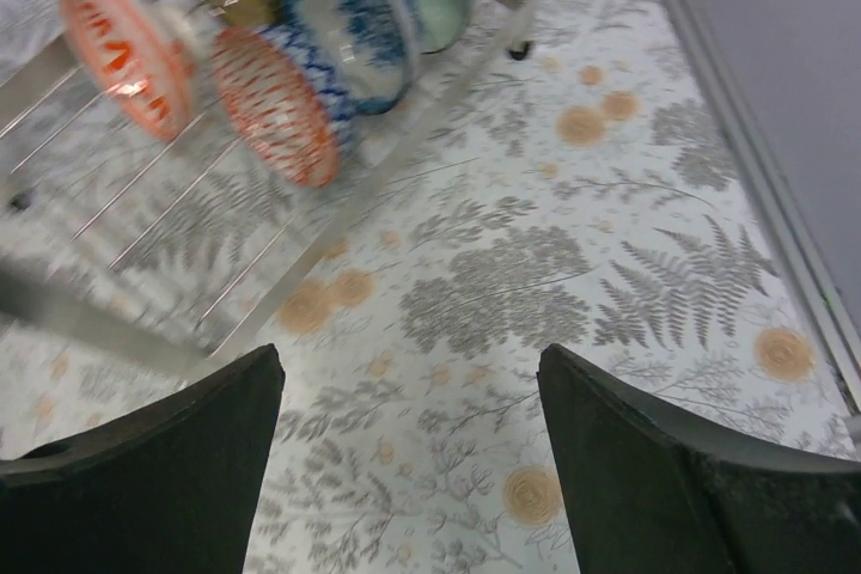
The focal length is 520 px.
> Given the gripper's current pointing direction, how far ahead of the fingertips is the blue floral bowl at x=359, y=29?
a) 206 mm b) 341 mm
b
> How should I move, left or right, to get my gripper in line with the blue floral bowl at x=359, y=29?
a) left b) right
a
